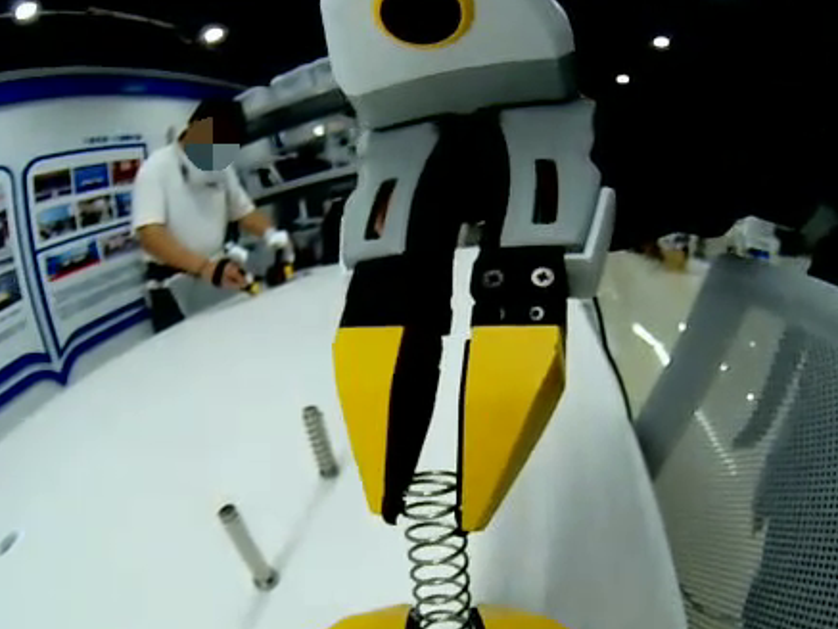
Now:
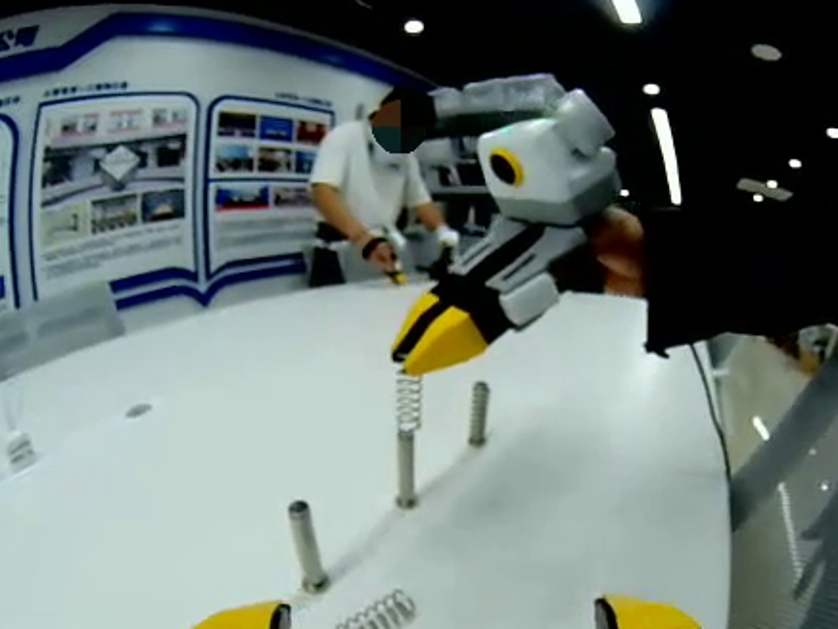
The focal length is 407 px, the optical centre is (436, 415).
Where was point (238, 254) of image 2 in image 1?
[82, 319]
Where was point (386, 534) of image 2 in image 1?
[254, 627]
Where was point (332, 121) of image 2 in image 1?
[145, 153]
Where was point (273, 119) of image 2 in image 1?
[86, 169]
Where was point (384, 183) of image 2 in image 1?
[206, 204]
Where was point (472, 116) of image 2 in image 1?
[284, 109]
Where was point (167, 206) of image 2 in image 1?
[3, 292]
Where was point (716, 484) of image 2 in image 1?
[619, 433]
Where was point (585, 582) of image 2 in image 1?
hidden
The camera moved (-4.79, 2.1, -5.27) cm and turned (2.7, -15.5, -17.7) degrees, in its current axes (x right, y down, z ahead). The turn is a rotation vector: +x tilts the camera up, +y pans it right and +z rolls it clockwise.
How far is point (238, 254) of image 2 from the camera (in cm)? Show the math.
In image 1: (82, 319)
Lens distortion: too large to triangulate
Depth ≈ 205.2 cm
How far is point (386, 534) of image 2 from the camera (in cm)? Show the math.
In image 1: (254, 627)
Lens distortion: too large to triangulate
Depth ≈ 25.9 cm
